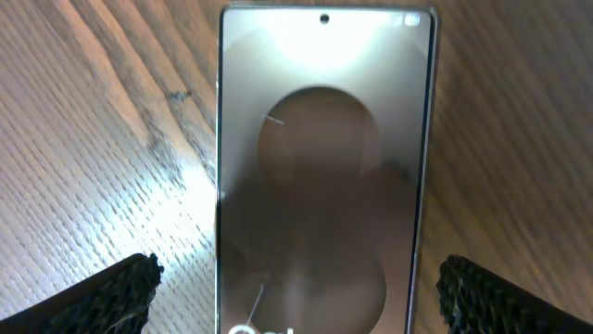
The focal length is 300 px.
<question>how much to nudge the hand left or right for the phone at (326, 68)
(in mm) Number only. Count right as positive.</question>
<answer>11</answer>
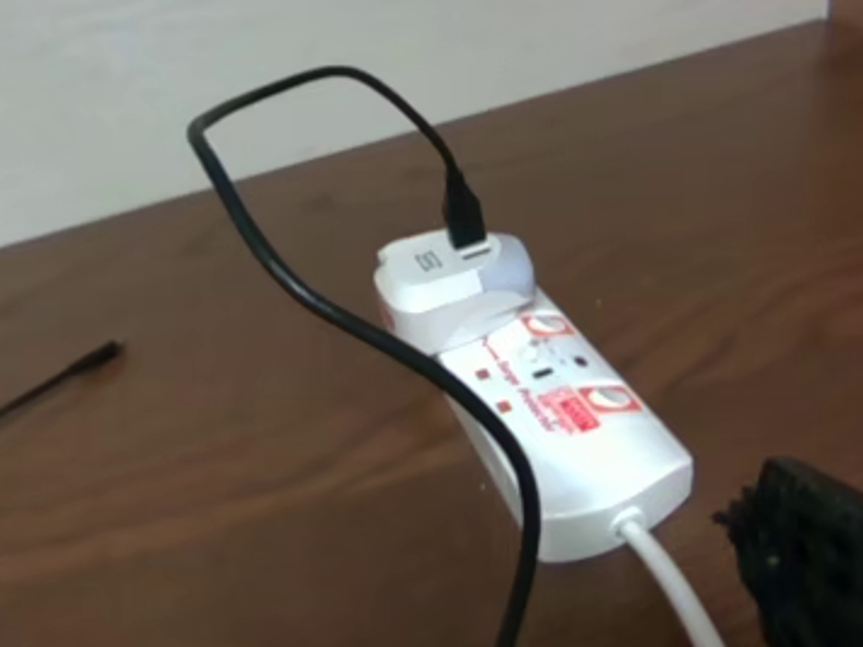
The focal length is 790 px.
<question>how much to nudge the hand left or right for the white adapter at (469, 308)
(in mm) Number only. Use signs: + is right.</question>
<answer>61</answer>
